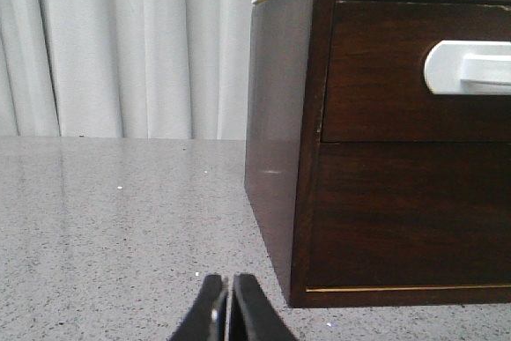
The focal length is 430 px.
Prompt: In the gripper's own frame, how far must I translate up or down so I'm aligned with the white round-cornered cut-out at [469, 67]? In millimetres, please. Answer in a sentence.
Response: The gripper's vertical error to the white round-cornered cut-out at [469, 67], expressed in its own frame, is 46 mm up.

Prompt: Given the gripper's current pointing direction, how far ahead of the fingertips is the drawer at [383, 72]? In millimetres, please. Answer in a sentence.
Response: Depth-wise, along the approach, the drawer at [383, 72] lies in front of the fingers by 162 mm.

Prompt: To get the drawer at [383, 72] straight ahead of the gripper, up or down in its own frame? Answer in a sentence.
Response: To aim directly at the drawer at [383, 72], the end effector must shift, in its own frame, up.

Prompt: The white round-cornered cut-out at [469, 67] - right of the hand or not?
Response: yes

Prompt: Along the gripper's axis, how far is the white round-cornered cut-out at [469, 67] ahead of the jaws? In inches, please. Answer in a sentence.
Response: The approach-axis offset between the TCP and the white round-cornered cut-out at [469, 67] is 6 in.

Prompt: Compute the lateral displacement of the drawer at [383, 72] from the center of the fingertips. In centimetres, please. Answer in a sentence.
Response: The left/right displacement of the drawer at [383, 72] relative to the tool tip is 9 cm to the right.

